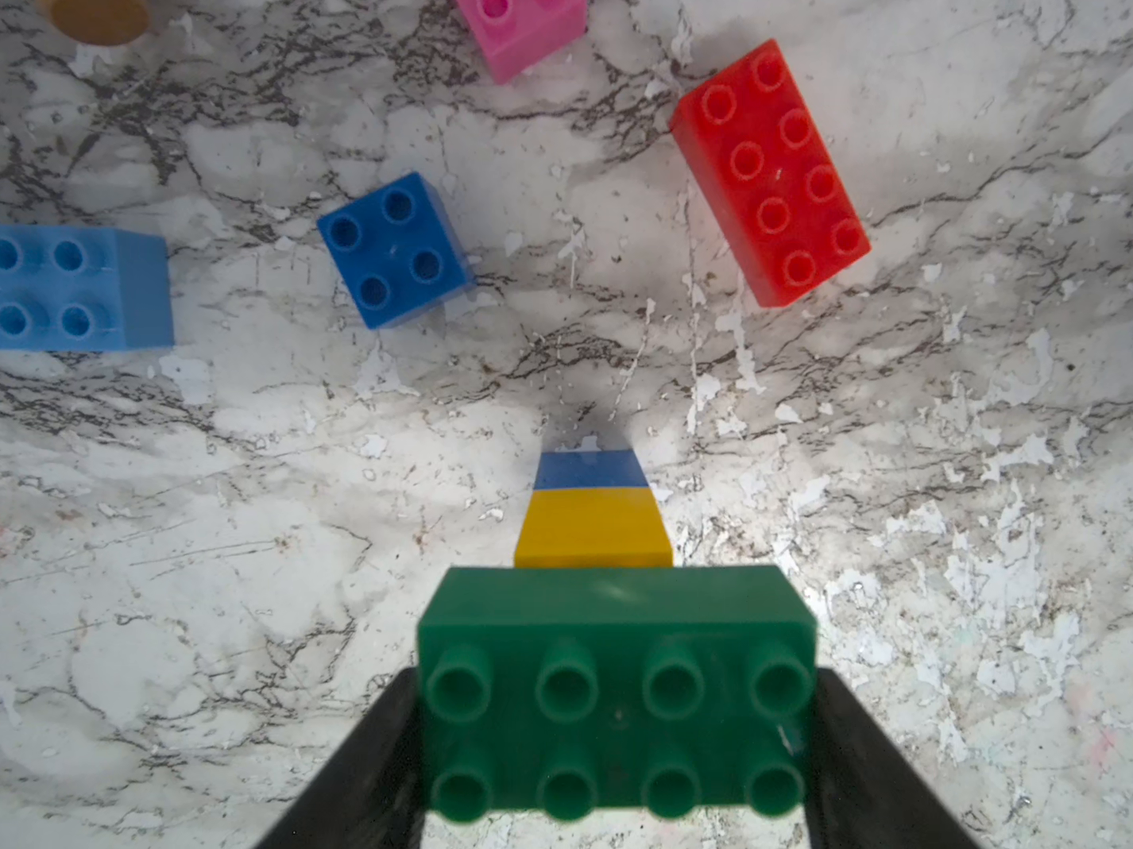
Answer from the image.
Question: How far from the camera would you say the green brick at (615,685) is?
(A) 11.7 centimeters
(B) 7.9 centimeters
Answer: (B) 7.9 centimeters

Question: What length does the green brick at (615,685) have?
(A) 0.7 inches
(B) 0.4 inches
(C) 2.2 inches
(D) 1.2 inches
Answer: (C) 2.2 inches

